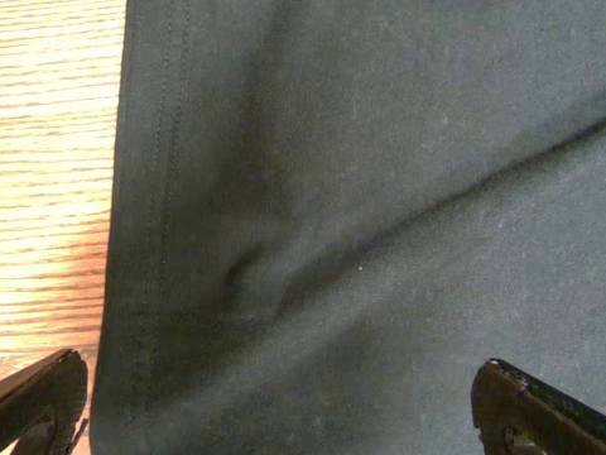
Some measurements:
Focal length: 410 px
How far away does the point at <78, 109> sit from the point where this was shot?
14.8 cm from the camera.
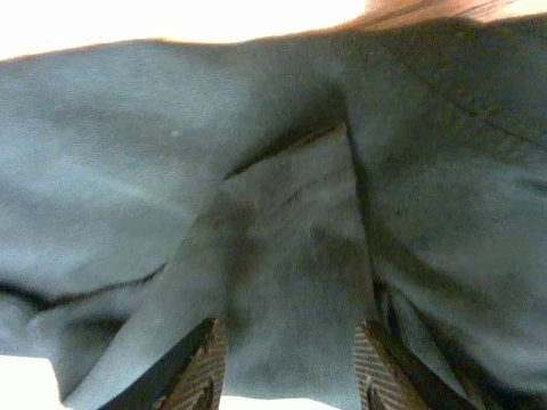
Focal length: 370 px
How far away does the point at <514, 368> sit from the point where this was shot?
12.1 cm from the camera.
